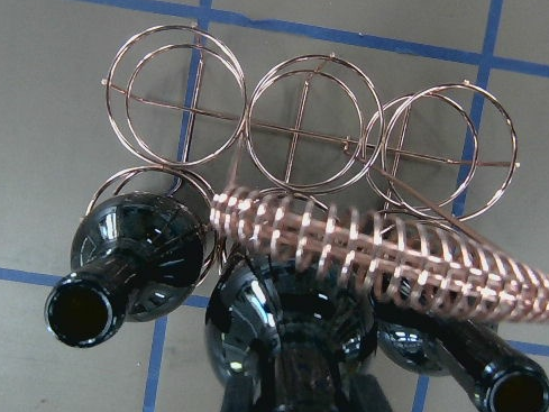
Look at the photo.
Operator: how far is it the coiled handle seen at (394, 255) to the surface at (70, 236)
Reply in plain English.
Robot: Around 37.9 cm.
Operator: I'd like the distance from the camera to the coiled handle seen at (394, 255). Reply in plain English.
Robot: Depth: 11.8 cm.
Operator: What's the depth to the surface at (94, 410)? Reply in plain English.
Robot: I'd estimate 45.6 cm.
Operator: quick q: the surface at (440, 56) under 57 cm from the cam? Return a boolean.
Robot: True
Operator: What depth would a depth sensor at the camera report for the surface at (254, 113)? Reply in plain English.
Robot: Roughly 43.1 cm.
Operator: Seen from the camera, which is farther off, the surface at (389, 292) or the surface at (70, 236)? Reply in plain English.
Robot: The surface at (70, 236) is further away.
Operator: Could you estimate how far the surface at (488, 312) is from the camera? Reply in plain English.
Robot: Roughly 12.3 cm.
